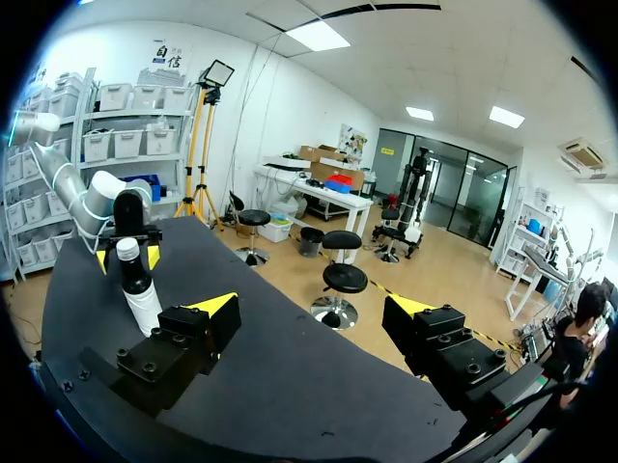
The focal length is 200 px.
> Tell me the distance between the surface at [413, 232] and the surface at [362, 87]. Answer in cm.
271.3 cm
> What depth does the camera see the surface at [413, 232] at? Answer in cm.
273.8 cm
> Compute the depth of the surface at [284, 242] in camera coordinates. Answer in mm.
2462 mm
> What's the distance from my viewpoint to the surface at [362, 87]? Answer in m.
2.990 m
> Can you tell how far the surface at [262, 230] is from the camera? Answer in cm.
246.5 cm
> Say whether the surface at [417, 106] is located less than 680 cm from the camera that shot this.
Yep
